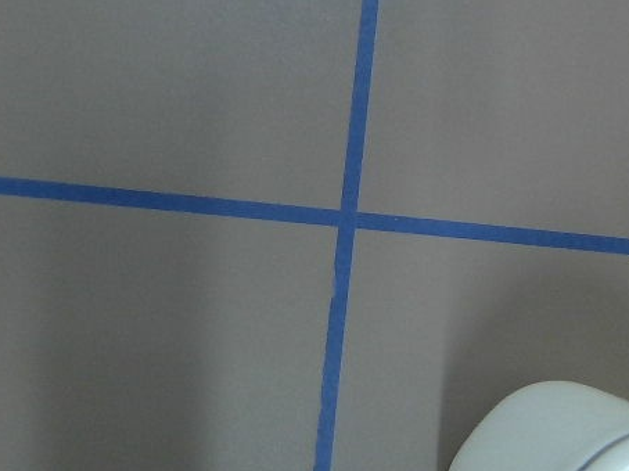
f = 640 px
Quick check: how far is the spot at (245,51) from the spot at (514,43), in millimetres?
164mm

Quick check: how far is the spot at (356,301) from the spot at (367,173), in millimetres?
76mm

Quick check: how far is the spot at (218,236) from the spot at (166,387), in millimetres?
90mm

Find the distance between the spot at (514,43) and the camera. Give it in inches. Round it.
15in

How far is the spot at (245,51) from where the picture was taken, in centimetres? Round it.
38cm

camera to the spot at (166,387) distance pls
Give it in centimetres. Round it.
38cm

